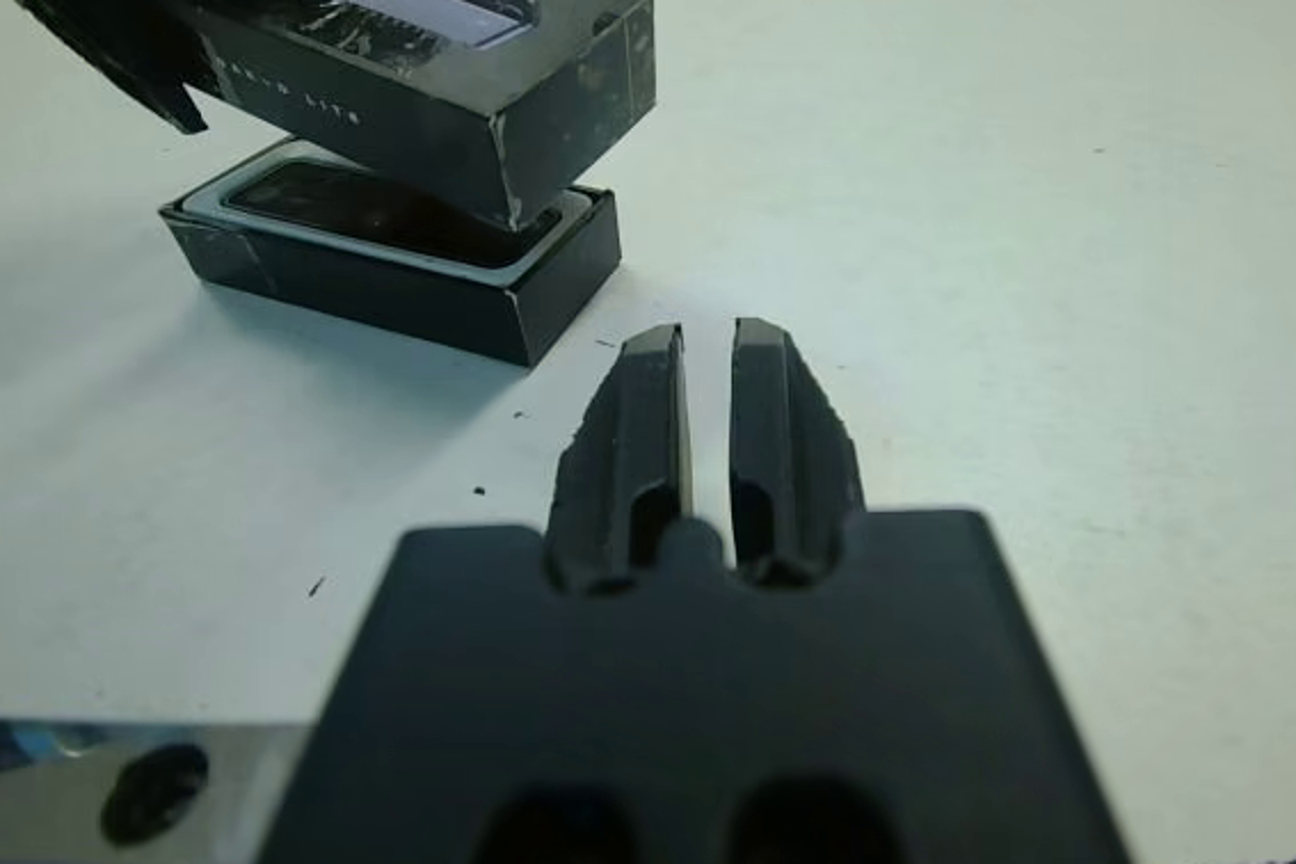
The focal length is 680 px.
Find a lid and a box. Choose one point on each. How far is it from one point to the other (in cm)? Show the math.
Lid: at (389, 21), depth ≈ 13.7 cm
Box: at (414, 289), depth ≈ 15.5 cm
Difference across the image ≈ 5.2 cm
Depth difference = 15.5 − 13.7 = 1.8 cm
Distance = √(difference across the image² + depth difference²) = √(5.2² + 1.8²) = 5.5 cm
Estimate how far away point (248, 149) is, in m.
0.243
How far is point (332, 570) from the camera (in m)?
0.122
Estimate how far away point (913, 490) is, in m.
0.134
